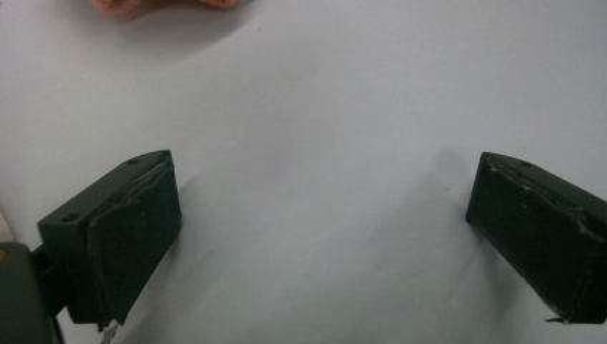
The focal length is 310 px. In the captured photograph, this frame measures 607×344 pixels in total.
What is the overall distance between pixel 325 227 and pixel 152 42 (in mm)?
102

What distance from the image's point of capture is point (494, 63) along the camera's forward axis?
0.416 ft

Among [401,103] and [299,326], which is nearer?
[299,326]

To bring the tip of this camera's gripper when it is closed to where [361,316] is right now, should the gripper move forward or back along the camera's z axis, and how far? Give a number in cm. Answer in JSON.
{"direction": "back", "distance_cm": 2.6}

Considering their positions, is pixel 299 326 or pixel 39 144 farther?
pixel 39 144

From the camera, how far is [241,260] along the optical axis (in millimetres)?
93

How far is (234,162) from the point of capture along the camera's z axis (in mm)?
105

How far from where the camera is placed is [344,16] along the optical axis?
0.442 ft

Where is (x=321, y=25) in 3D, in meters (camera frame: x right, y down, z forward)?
(0.008, -0.063, 0.132)

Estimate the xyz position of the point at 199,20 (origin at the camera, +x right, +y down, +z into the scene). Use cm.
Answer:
(-4.4, -6.4, 13.1)

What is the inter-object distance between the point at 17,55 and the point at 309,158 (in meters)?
0.12

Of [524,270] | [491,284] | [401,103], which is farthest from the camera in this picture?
[401,103]

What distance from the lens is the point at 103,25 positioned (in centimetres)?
12.9

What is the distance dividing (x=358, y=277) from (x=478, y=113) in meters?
0.08

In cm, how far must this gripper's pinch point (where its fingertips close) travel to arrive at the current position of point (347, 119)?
2.7

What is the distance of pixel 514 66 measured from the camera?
0.415 ft

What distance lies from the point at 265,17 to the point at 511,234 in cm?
12.0

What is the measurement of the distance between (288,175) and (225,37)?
6.7 centimetres

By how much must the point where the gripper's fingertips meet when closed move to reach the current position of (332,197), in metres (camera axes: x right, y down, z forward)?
(0.000, 0.001, -0.012)

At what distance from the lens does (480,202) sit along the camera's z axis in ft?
0.28

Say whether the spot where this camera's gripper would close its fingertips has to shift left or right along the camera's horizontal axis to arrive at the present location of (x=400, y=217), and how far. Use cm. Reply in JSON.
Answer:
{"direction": "right", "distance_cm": 2.1}

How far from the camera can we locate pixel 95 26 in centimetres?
12.8

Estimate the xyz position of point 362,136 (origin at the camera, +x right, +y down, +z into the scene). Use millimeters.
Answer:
(21, -13, 111)

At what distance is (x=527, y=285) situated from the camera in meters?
0.09

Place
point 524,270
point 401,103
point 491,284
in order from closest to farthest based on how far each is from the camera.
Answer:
point 524,270
point 491,284
point 401,103

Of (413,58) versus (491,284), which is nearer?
(491,284)

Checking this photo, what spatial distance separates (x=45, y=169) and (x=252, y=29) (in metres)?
0.09
